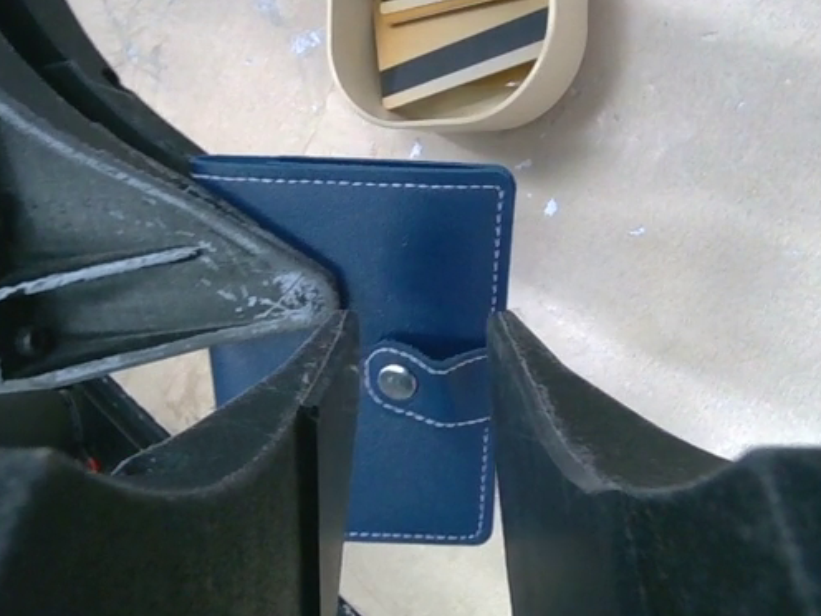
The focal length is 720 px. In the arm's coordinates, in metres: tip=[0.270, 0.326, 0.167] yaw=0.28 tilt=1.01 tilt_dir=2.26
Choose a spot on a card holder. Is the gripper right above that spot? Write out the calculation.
Card holder: at (403, 222)
Where the gripper would land: (455, 318)
Gap right in the image ≈ -0.007 m
Gap up in the image ≈ 0.022 m
Image right, in the arm's axes = (cos(yaw), sin(yaw)) = (cos(0.28), sin(0.28)) = (0.961, 0.276)
Image up, in the arm's axes = (-sin(yaw), cos(yaw)) = (-0.276, 0.961)
Move = gap right · image right + gap up · image up = -0.007 · (0.961, 0.276) + 0.022 · (-0.276, 0.961) = (-0.013, 0.019) m
New position = tip + move = (0.270, 0.326) + (-0.013, 0.019) = (0.257, 0.345) m
Length of the move = √((-0.013)² + 0.019²) = 0.023 m
Lined up (within 0.02 m)? 0.023 ≥ 0.02, so no
